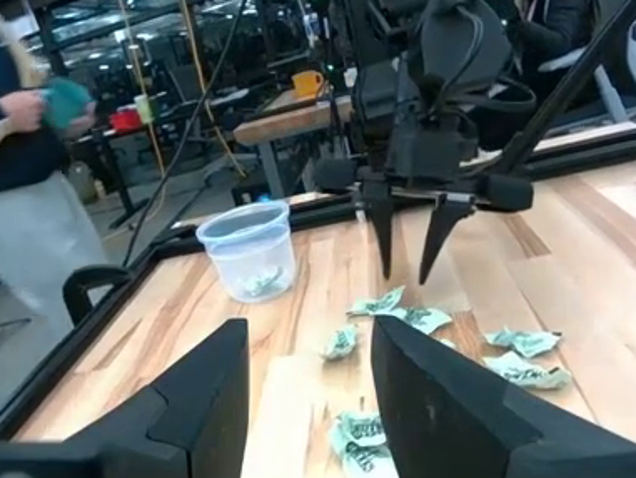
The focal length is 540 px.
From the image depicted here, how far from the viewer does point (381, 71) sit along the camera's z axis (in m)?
0.671

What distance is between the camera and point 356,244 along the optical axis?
2.216ft

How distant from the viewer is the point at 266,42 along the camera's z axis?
4025mm

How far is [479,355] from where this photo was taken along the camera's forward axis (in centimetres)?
41.3

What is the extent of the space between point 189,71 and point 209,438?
14.378 ft

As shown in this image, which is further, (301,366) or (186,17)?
(186,17)

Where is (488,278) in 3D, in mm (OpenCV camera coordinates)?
(157, 37, 521)

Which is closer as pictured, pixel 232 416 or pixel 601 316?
pixel 232 416

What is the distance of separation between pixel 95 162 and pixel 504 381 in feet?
16.064

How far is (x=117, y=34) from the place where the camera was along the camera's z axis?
4.366 m

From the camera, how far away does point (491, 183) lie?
0.482 meters

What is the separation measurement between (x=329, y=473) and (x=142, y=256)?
54.6cm

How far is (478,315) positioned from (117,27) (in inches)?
183.27

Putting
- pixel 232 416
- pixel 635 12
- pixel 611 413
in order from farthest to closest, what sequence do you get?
pixel 635 12 → pixel 611 413 → pixel 232 416

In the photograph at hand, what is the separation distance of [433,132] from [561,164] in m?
0.368

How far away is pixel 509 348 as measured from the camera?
16.31 inches

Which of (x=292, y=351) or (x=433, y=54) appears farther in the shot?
(x=292, y=351)

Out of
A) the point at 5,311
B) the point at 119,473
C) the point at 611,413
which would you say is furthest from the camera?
the point at 5,311

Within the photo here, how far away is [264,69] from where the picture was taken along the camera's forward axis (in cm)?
366.1

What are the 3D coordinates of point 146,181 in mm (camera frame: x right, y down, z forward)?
(-1446, -482, 4418)

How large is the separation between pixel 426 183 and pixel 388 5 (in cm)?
15.6

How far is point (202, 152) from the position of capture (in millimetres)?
4299

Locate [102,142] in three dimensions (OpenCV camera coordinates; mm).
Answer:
(-1765, -786, 4278)
